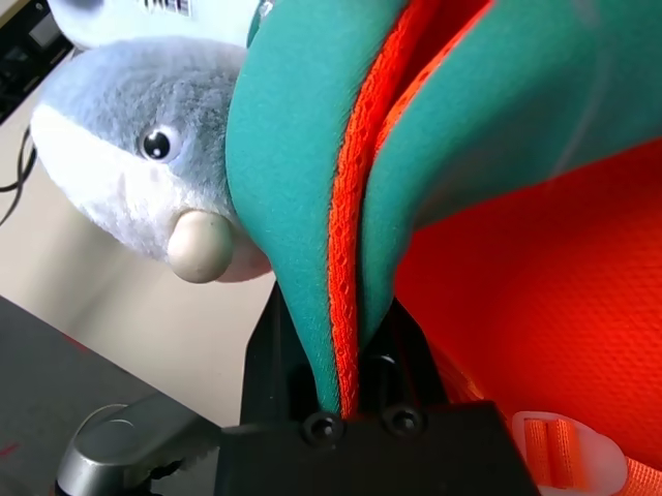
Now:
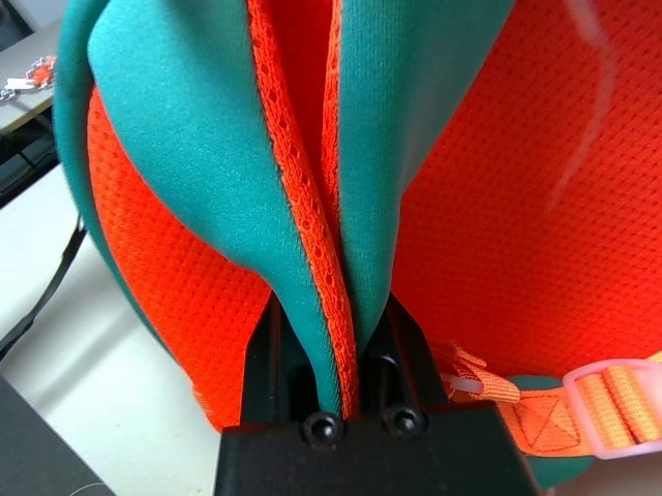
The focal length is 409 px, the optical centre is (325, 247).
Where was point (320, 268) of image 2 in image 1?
moved
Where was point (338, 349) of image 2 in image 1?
moved
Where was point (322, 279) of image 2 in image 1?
moved
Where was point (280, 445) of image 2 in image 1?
on the gripper
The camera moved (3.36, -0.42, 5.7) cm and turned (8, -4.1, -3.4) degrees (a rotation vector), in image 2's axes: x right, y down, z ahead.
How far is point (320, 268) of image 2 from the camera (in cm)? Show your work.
In image 1: it moved, so can't triangulate
Estimated depth ≈ 7.6 cm
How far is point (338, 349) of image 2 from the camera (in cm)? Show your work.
In image 1: it moved, so can't triangulate
Estimated depth ≈ 8.0 cm
